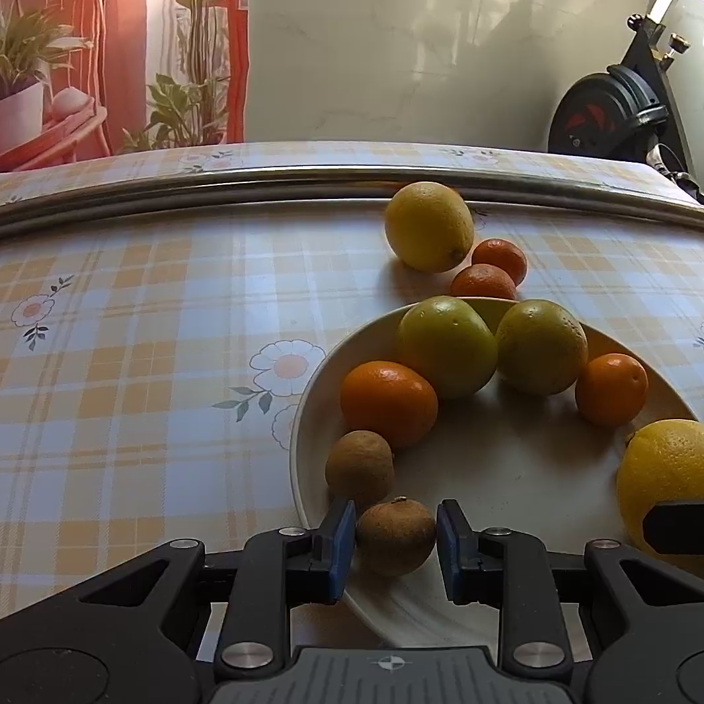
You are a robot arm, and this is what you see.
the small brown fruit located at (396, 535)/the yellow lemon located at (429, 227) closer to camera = The small brown fruit
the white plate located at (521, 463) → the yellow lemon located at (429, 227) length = 148 mm
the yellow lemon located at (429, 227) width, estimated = 54 mm
